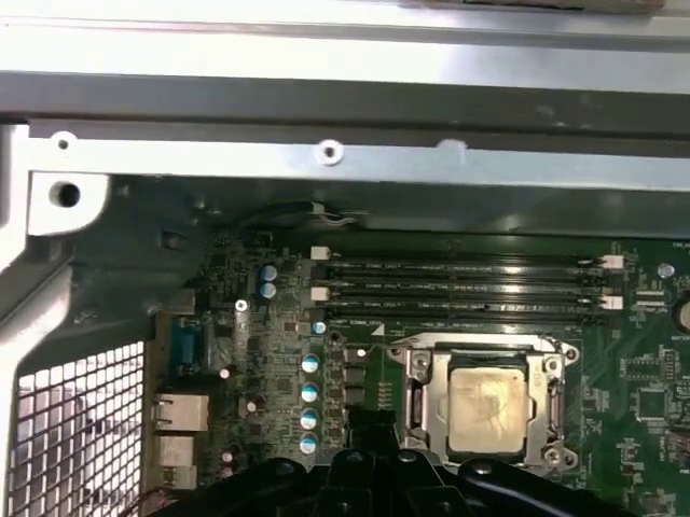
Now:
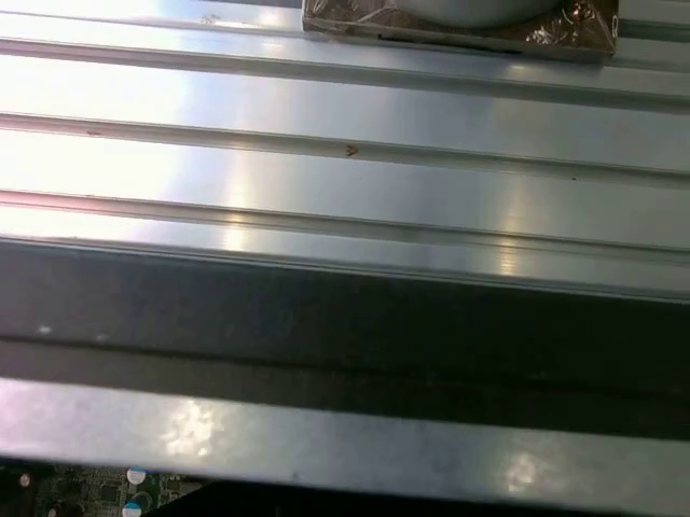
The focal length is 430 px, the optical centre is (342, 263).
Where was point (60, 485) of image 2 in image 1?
[243, 380]
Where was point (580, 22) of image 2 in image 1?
out of view
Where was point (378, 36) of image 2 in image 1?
[463, 1]
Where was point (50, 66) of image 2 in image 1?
[180, 39]
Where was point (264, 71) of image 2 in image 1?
[365, 35]
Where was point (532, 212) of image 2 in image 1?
hidden
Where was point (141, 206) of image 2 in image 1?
hidden
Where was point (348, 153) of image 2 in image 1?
hidden
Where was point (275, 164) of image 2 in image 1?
hidden
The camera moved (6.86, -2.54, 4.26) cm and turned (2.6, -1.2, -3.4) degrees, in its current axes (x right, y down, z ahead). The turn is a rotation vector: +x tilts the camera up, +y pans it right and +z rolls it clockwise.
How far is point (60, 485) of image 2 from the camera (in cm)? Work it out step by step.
Same point in image 1: (243, 380)
Lens distortion: small
Without the rotation = (243, 380) rotated by (-2.6, 1.2, 3.4) degrees = (244, 395)
Shift in x = 244 - 60 = 184 px
Pixels from centre = 244 - 342 = -98 px
Depth = (focal length * move right - pixels from centre * move ahead) / shift = (430 * 6.86 - (-98) * 4.26) / 184 = (2949.8 - (-417.48)) / 184 = 3367.28 / 184 = 18.3 cm
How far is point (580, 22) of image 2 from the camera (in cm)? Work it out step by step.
Same point in image 1: out of view, so can't triangulate
Estimated depth ~ 21.1 cm
